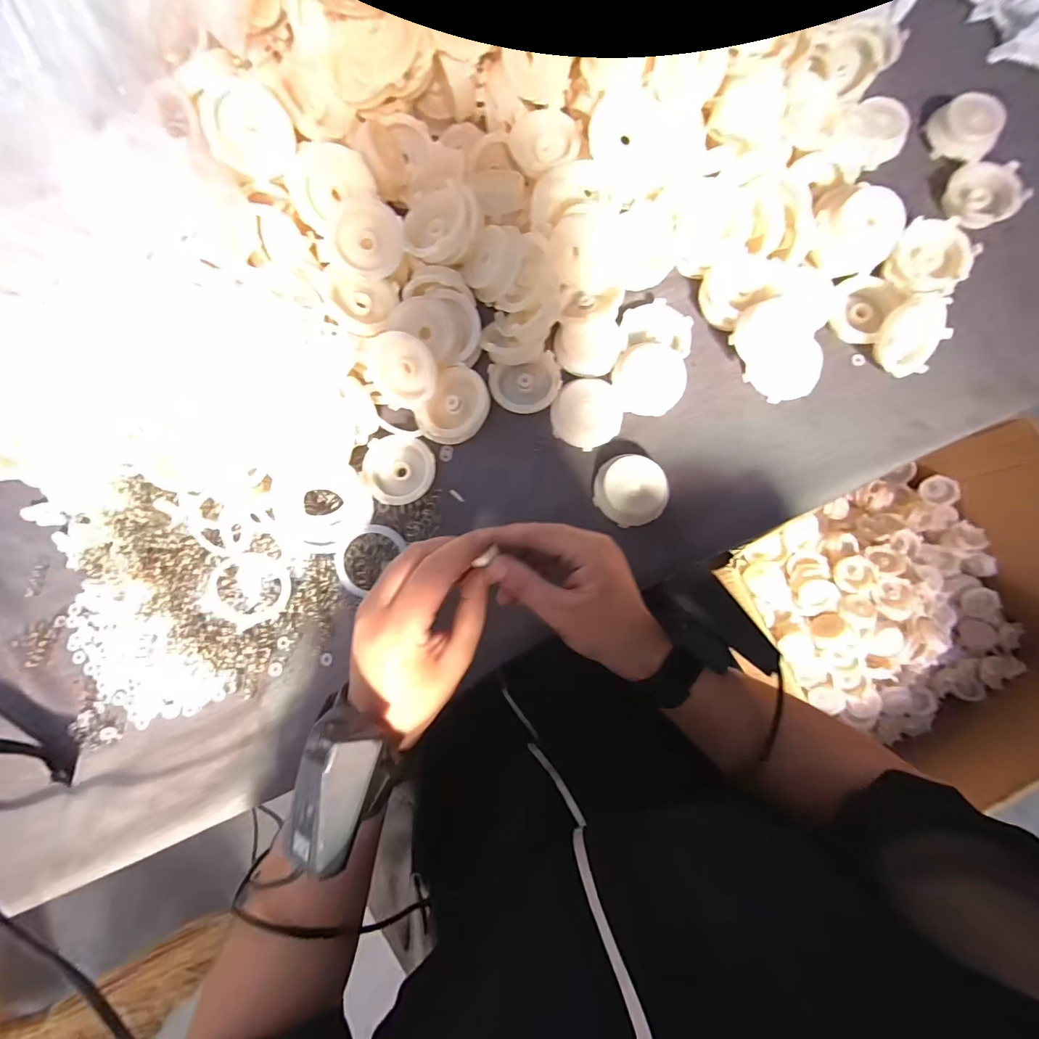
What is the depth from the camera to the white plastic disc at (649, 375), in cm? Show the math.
Edges: (611, 379), (687, 379)
Physical size across the view ≈ 6.0 cm
Apparent size = 687 - 611 = 76 px
Focal length ≈ 460 px
Distance = focal length * physical size / apparent size = 460 * 6.0 / 76 = 36.3 cm
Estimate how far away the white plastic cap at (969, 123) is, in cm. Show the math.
Edges: (922, 127), (1004, 127)
Physical size across the view ≈ 6.7 cm
Apparent size = 1004 - 922 = 82 px
Distance = focal length * physical size / apparent size = 460 * 6.7 / 82 = 37.6 cm
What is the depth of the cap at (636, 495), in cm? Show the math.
Edges: (593, 491), (669, 491)
Physical size across the view ≈ 5.7 cm
Apparent size = 669 - 593 = 76 px
Distance = focal length * physical size / apparent size = 460 * 5.7 / 76 = 34.5 cm
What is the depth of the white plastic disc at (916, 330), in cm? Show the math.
Edges: (941, 295), (885, 372)
Physical size across the view ≈ 7.1 cm
Apparent size = sqrt((941 - 885)^2 + (372 - 295)^2) = 95 px
Distance = focal length * physical size / apparent size = 460 * 7.1 / 95 = 34.4 cm
